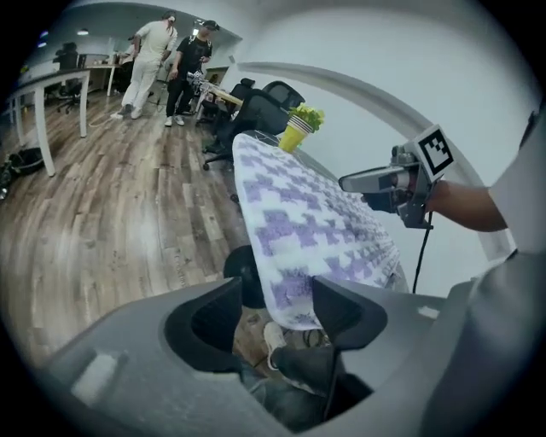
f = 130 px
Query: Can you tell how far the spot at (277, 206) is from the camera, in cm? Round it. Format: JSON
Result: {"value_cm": 14}
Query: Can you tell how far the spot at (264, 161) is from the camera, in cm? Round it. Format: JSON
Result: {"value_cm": 20}
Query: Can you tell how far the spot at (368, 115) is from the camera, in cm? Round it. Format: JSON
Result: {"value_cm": 78}
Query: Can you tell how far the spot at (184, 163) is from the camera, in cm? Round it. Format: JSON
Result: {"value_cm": 111}
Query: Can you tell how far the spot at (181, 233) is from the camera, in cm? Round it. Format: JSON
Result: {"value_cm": 71}
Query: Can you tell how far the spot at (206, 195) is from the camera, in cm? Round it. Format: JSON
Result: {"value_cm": 102}
